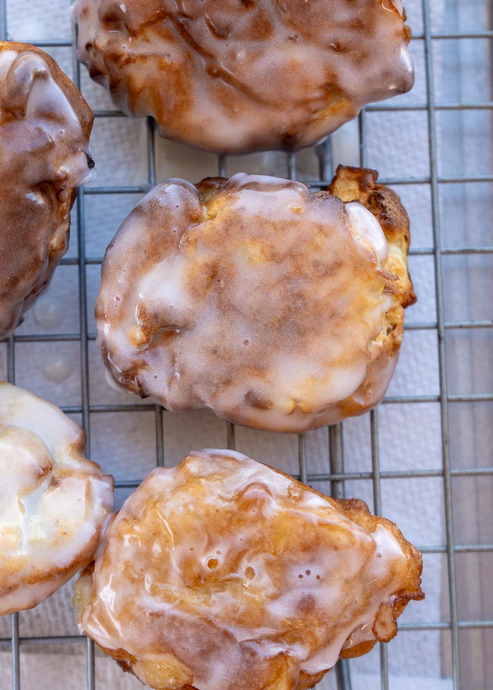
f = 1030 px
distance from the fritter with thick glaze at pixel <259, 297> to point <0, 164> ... 81 millimeters
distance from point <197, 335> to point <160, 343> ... 12 millimeters
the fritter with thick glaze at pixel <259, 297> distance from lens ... 299 millimeters
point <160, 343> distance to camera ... 304 millimeters
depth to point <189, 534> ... 286 millimeters
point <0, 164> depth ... 278 millimeters
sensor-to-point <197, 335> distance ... 301 millimeters
